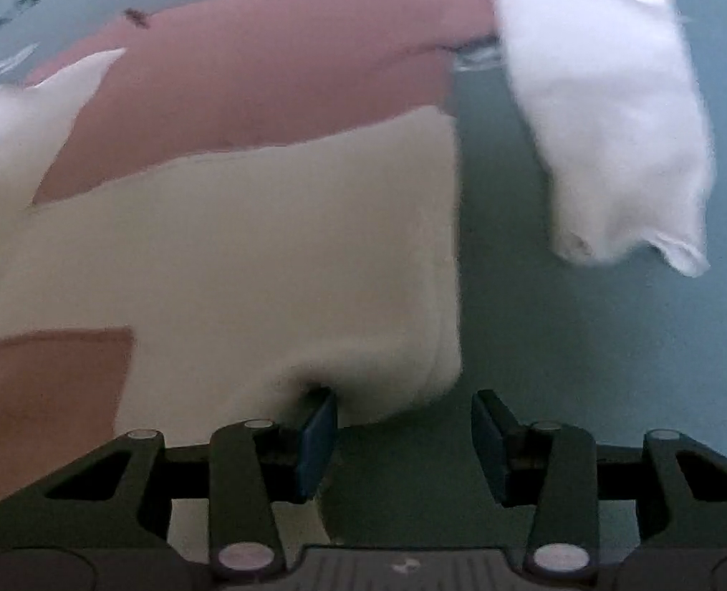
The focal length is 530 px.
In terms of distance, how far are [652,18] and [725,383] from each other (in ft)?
0.637

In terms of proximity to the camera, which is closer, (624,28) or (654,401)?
(654,401)

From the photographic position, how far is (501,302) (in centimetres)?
18.6

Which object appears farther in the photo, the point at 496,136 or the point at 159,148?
the point at 159,148

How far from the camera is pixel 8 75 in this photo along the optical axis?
543mm

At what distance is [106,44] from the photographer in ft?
1.388

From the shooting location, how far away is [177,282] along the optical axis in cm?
21.4

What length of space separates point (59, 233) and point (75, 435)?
129 millimetres

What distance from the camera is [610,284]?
0.179 meters

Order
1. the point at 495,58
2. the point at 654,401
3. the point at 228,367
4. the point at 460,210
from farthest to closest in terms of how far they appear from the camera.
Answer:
the point at 495,58 → the point at 460,210 → the point at 228,367 → the point at 654,401

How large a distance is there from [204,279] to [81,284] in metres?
0.072

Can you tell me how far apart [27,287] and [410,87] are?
0.737 feet

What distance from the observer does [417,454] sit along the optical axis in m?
0.163

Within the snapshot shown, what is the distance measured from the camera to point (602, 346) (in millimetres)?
167

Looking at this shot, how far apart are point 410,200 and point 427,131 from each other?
0.043 meters

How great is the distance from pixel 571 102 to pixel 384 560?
212 mm

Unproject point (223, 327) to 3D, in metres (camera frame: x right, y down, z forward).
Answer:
(-0.052, 0.012, 0.195)

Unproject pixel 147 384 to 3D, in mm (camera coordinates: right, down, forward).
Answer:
(-81, 33, 187)

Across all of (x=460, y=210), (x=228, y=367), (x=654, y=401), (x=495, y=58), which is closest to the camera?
(x=654, y=401)

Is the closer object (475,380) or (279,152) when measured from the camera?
(475,380)

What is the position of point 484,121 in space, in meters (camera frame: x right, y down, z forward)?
(0.058, -0.085, 0.246)

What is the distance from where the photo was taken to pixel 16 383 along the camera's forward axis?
0.662 ft

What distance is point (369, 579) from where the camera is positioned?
5.2 cm
